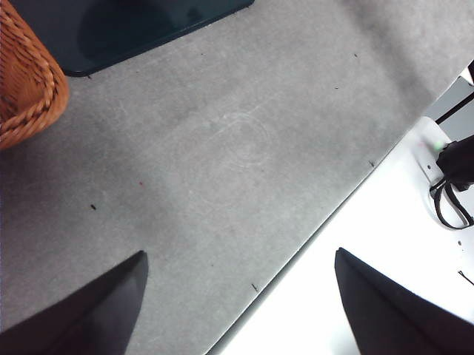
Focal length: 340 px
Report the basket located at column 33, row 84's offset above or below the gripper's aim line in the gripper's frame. Estimate: 49 millimetres up.
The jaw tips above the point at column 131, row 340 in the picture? Yes.
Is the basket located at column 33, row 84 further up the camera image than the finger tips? Yes.
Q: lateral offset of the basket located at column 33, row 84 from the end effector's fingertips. Should be 150 millimetres to the left.
